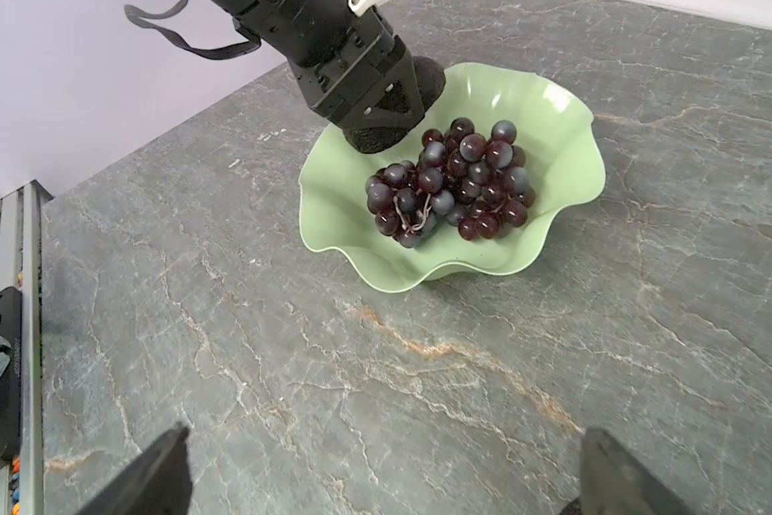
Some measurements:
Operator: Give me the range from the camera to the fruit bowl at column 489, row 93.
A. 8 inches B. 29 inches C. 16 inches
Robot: C. 16 inches
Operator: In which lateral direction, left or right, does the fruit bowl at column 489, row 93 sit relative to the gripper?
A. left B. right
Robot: B. right
